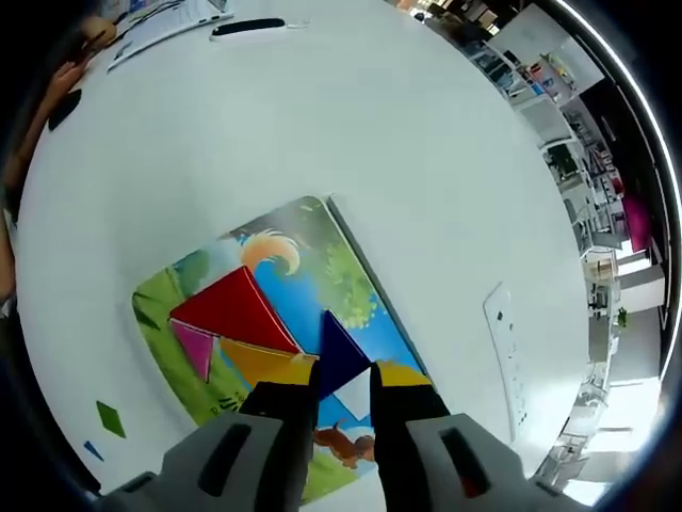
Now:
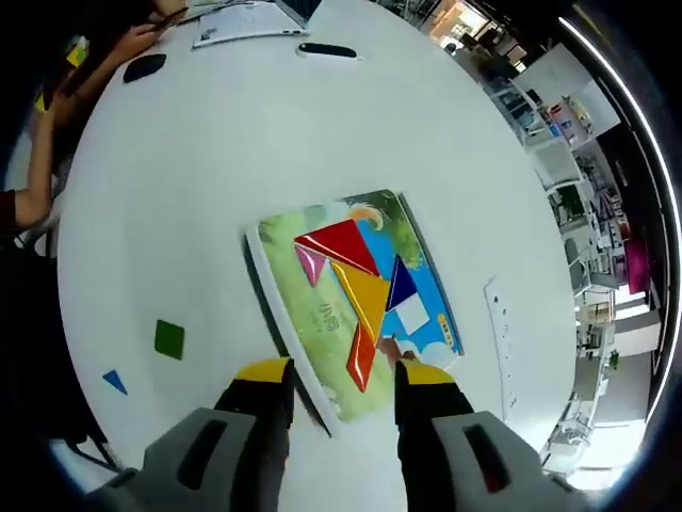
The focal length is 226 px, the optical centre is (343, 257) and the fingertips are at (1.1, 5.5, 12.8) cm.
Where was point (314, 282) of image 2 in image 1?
[205, 371]
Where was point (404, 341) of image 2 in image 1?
[353, 429]
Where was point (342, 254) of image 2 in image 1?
[232, 328]
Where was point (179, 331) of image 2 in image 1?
[113, 412]
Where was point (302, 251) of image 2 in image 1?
[181, 330]
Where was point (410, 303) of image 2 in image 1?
[359, 383]
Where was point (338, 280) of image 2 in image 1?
[235, 365]
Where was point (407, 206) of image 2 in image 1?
[342, 218]
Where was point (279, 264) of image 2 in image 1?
[161, 351]
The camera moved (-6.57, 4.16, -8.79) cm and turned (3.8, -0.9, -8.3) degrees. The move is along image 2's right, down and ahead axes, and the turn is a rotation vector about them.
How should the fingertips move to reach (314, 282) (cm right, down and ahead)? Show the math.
Same point in image 1: (205, 371)
Lens distortion: too large to triangulate
Depth by eye ≈ 18.8 cm
Right of the camera = (x - centre x) * depth / focal length = (314 - 343) * 18.8 / 226 = -2.4 cm
Down from the camera = (y - centre y) * depth / focal length = (282 - 257) * 18.8 / 226 = 2.1 cm
From the fingertips = (right, down, depth) - fingertips = (-2.4, 2.1, 18.8) - (1.1, 5.5, 12.8) = (-3.5, -3.4, 6.0) cm
If I closed now, would that point be between the fingertips? no
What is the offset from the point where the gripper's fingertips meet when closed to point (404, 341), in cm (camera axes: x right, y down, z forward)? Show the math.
Same point in image 1: (353, 429)
Lens distortion: too large to triangulate
Depth by eye ≈ 19.9 cm
Right of the camera ≈ 5.8 cm
Down from the camera ≈ 8.0 cm
From the fingertips = (right, down, depth) - fingertips = (5.8, 8.0, 19.9) - (1.1, 5.5, 12.8) = (4.7, 2.5, 7.1) cm
If I closed now, would that point be between the fingertips? no
